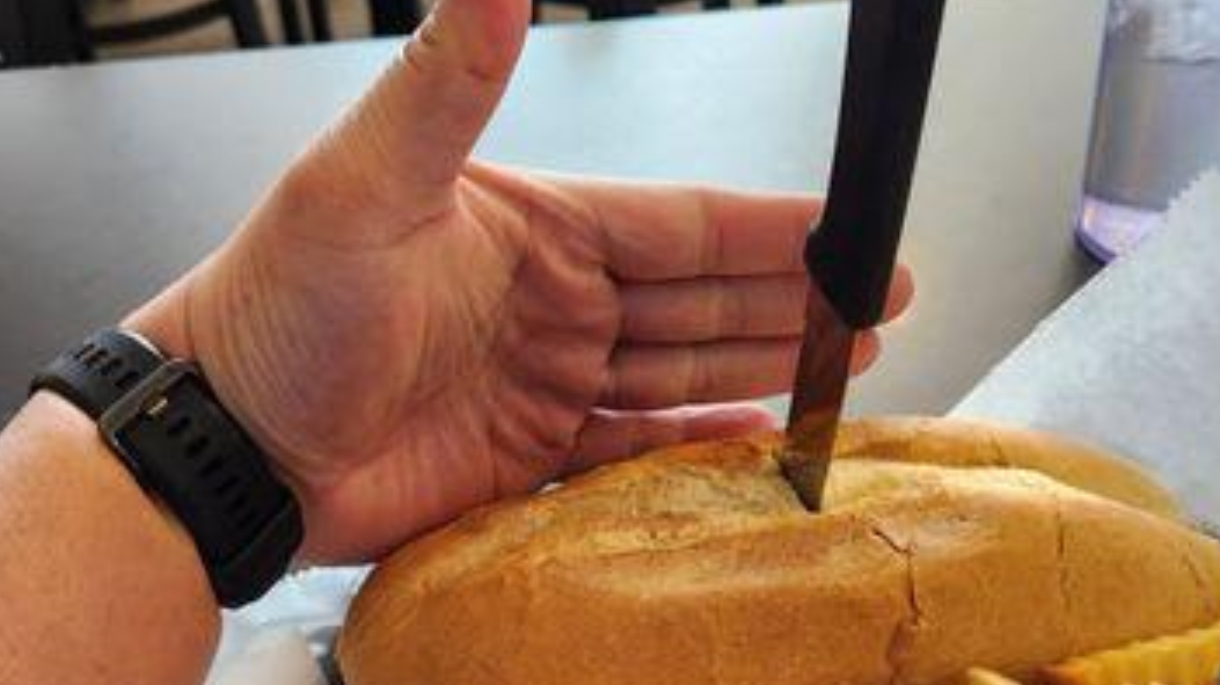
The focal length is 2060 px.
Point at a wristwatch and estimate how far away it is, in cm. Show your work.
Position in the image: (185, 457)
Endpoints: (85, 342), (286, 571)
Size in pixels = √((286 - 85)² + (571 - 342)²) = 305 px
Actual size ≈ 7.3 cm
Depth = focal length · actual size / size in pixels = 2060 · 7.3 / 305 = 49.3 cm
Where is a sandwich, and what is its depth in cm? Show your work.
Position in the image: (776, 592)
Endpoints: (338, 648), (1207, 537)
Size in pixels = √((1207 - 338)² + (648 - 537)²) = 876 px
Actual size ≈ 20.1 cm
Depth = focal length · actual size / size in pixels = 2060 · 20.1 / 876 = 47.3 cm
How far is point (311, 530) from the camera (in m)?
0.514
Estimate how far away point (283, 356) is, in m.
0.494
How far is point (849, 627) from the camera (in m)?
0.466
